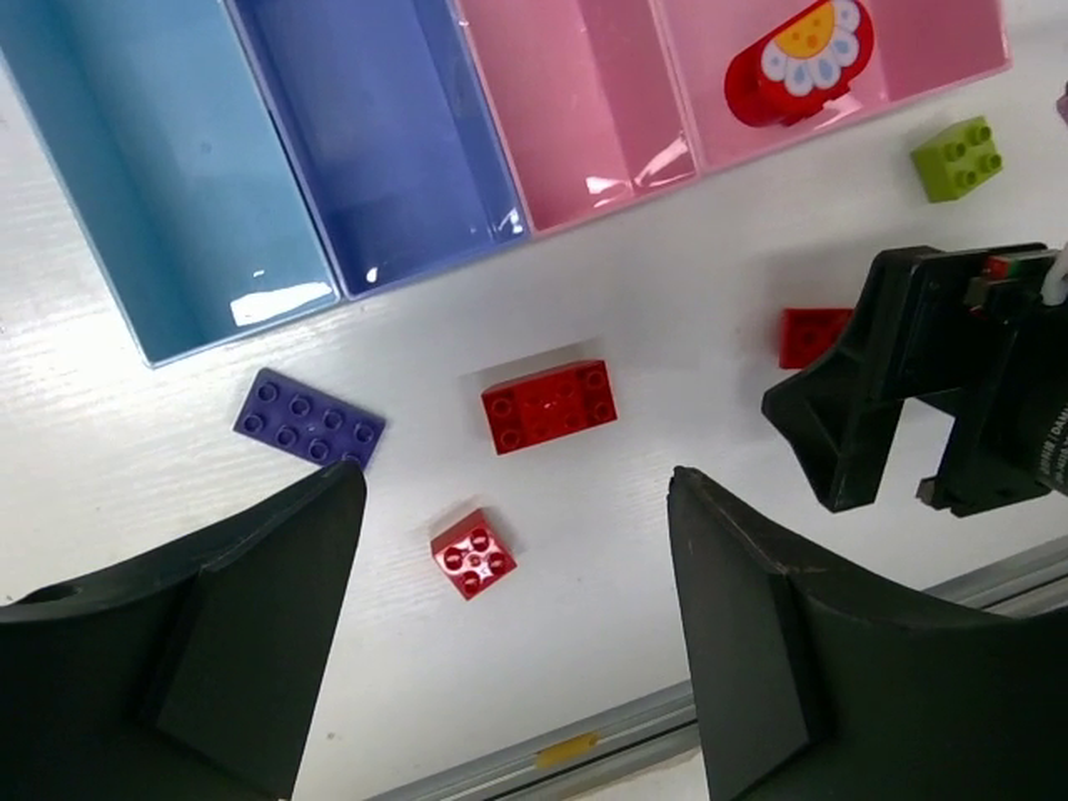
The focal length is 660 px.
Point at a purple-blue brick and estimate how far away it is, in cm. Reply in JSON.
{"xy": [287, 416], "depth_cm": 30.8}
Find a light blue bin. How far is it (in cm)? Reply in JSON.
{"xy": [139, 87], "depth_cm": 27.7}
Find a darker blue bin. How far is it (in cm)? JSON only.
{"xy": [372, 90], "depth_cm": 29.5}
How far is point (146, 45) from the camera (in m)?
0.28
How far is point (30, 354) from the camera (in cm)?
28.9
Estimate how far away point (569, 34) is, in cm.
30.6
